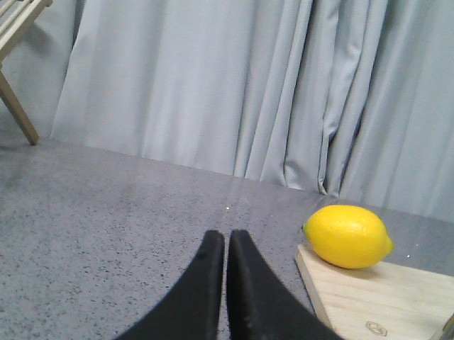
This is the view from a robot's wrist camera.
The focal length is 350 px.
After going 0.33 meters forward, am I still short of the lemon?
no
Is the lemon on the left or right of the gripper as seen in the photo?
right
